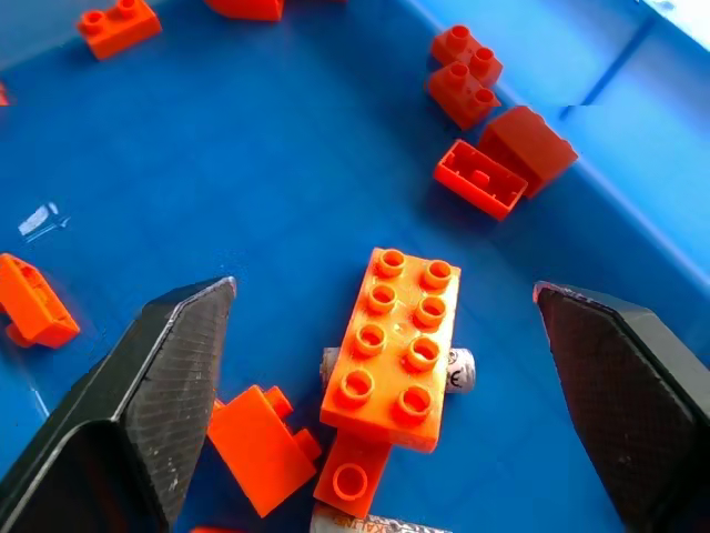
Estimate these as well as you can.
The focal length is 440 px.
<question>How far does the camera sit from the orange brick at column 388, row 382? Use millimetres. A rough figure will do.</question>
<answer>114</answer>
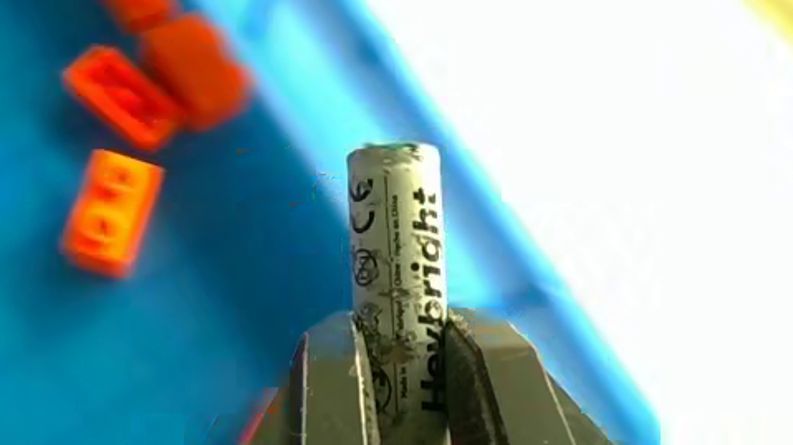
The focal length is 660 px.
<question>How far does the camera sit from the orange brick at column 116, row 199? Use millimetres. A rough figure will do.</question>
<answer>183</answer>
